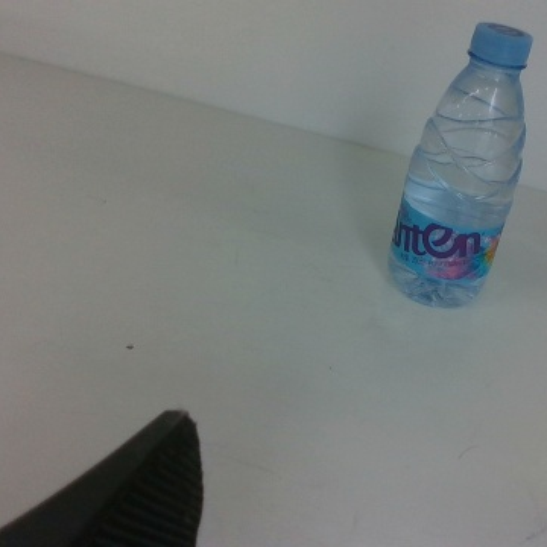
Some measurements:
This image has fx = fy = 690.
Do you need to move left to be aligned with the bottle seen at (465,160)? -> No
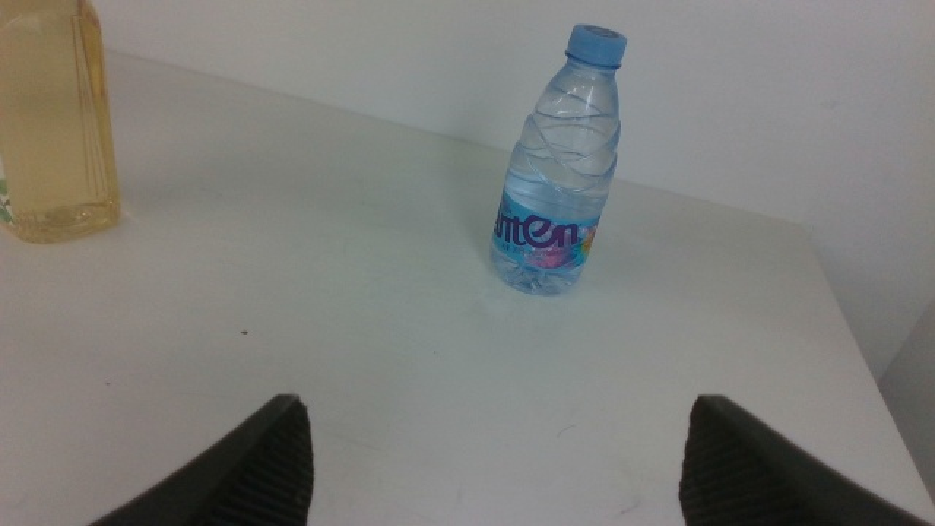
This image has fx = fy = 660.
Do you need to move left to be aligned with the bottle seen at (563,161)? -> No
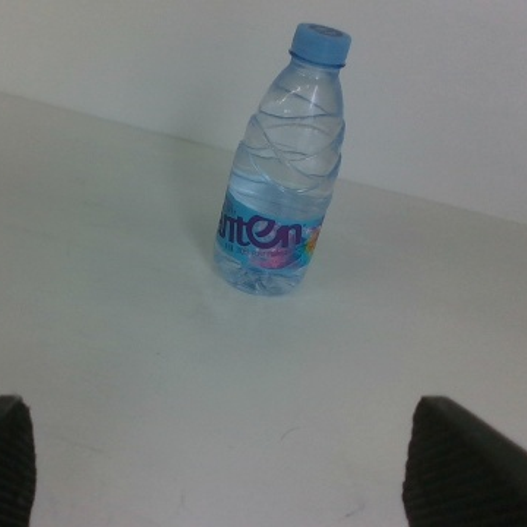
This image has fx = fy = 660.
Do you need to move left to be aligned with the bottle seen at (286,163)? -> No
